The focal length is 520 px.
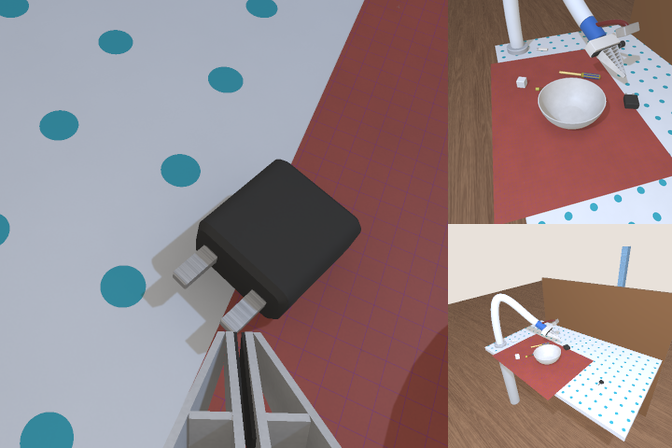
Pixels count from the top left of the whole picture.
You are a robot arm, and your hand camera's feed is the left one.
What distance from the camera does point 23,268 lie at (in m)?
0.178

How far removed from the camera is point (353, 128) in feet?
0.756

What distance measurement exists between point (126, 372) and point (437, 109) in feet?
0.580

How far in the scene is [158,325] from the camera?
0.576ft

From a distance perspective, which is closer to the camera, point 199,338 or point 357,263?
point 199,338

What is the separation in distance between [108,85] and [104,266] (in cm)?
8.6

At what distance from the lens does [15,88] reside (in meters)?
0.217

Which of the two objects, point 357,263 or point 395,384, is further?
point 357,263

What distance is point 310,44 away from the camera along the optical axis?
253 millimetres

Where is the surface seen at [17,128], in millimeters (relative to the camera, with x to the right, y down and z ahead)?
(-84, -39, 207)

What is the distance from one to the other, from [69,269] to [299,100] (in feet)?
0.409

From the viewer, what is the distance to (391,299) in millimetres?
193

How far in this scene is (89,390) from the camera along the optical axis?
16.2 centimetres

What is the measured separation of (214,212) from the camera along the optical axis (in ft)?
0.577

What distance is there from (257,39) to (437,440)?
0.596 ft

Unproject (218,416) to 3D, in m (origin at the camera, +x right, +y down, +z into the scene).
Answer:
(-0.001, 0.033, 0.089)
